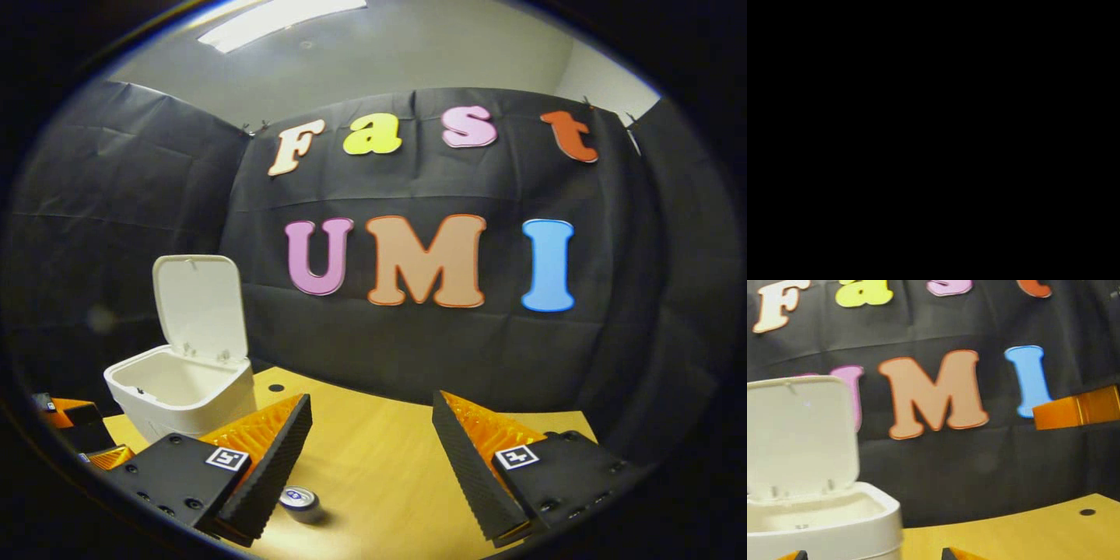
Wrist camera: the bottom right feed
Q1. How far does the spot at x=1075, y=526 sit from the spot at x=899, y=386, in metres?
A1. It's about 0.693 m.

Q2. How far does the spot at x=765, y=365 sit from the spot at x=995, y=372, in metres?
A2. It's about 0.828 m.

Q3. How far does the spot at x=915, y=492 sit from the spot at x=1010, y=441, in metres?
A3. It's about 0.354 m.

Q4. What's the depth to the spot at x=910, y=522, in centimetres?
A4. Depth: 76.8 cm.

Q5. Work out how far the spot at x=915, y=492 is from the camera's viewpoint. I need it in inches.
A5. Roughly 30.5 in.

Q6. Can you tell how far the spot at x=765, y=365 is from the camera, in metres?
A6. 0.797 m from the camera.

